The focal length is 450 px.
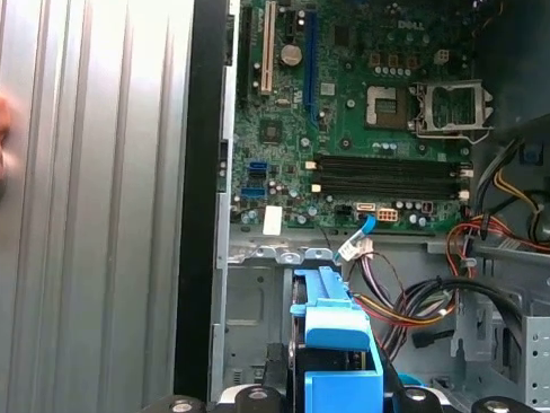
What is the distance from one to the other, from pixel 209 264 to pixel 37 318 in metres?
0.26

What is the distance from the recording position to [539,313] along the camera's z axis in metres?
0.31

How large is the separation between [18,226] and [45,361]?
5.01 inches

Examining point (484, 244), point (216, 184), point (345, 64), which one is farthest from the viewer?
point (345, 64)

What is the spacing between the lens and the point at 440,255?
1.425 feet

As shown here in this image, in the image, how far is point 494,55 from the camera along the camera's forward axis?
0.40 meters

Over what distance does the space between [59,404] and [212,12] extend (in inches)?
14.70

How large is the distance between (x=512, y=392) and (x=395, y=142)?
9.20 inches

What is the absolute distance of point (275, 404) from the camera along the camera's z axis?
4.39 inches

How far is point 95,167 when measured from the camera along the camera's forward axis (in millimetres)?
429

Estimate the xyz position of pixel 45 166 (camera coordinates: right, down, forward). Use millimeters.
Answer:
(-215, -38, 427)

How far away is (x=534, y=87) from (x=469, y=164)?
0.319 feet

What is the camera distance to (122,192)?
0.43 metres

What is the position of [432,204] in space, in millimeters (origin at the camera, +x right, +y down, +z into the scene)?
(150, -2, 418)

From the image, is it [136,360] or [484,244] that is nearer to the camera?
[484,244]

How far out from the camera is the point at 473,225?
1.296ft

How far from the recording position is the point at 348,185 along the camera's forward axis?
0.42 meters

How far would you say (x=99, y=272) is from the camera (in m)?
0.43

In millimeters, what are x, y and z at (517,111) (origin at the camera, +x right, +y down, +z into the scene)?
(205, -80, 361)

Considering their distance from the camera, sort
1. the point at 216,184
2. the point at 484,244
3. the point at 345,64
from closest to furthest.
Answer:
1. the point at 216,184
2. the point at 484,244
3. the point at 345,64

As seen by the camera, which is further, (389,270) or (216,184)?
(389,270)

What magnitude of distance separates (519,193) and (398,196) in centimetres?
10.5

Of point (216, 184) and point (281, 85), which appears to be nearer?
point (216, 184)
